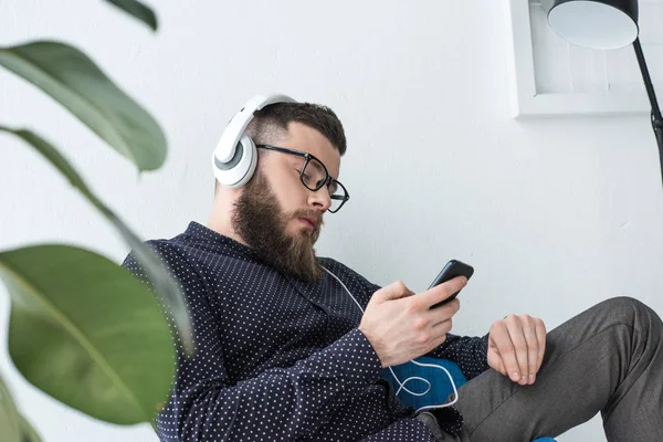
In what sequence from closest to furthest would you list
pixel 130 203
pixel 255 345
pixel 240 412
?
pixel 240 412, pixel 255 345, pixel 130 203

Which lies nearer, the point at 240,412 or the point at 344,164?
the point at 240,412

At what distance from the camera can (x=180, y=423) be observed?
39.5 inches

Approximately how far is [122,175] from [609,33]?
1055mm

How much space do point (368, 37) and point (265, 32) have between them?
0.78ft

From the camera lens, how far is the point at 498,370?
126 cm

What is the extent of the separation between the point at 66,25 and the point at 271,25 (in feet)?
1.38

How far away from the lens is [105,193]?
4.88 ft

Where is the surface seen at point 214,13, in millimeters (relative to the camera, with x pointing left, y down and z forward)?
(248, -441, 1608)

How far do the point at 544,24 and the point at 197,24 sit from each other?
0.83 metres

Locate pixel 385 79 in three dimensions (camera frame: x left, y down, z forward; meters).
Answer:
(-0.12, -0.32, 1.70)

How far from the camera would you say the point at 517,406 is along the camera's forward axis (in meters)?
1.23

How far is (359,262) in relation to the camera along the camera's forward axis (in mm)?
1645

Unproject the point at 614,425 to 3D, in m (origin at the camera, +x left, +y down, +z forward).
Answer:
(-0.46, 0.33, 1.22)

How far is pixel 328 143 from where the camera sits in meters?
1.44

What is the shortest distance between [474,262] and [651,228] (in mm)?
484

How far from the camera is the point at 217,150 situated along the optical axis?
137cm

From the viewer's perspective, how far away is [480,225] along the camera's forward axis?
5.66ft

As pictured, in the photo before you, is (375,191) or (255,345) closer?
(255,345)

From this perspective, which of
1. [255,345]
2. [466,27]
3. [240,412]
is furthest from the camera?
[466,27]

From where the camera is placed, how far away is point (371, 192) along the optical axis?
165cm

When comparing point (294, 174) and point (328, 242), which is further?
point (328, 242)

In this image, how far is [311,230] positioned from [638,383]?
61 centimetres
